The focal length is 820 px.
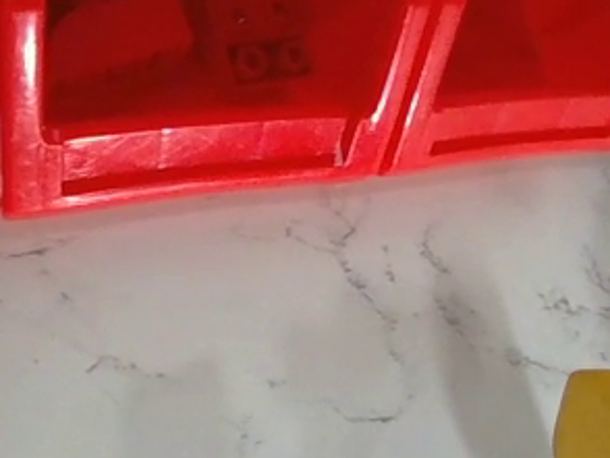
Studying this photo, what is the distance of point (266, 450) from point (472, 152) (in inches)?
4.80

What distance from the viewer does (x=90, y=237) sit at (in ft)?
0.84

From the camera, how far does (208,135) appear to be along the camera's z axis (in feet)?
0.76

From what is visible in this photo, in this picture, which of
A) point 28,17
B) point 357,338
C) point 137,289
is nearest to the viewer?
point 28,17

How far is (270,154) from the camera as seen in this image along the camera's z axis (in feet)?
0.81

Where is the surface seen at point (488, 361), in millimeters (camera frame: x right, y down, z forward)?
(68, 49, 312)

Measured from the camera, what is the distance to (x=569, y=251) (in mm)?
339

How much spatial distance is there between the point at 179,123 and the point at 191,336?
0.246 ft

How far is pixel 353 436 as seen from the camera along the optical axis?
28.2 centimetres

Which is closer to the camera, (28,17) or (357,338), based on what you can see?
(28,17)

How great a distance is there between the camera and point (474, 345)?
310mm

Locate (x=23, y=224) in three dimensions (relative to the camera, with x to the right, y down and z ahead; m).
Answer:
(-0.087, -0.001, 0.246)

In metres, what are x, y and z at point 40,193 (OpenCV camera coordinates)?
(-0.071, -0.009, 0.214)

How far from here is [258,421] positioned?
26.9cm

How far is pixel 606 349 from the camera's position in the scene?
33.7cm

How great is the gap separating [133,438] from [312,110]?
11.3 centimetres

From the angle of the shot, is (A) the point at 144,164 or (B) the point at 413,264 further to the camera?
(B) the point at 413,264

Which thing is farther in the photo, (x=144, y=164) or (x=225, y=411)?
(x=225, y=411)

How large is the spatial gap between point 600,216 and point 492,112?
99 mm

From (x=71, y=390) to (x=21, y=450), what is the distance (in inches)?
0.85

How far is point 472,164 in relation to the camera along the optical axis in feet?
1.07

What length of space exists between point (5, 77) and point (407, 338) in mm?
172

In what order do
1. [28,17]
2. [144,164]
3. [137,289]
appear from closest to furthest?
[28,17] → [144,164] → [137,289]
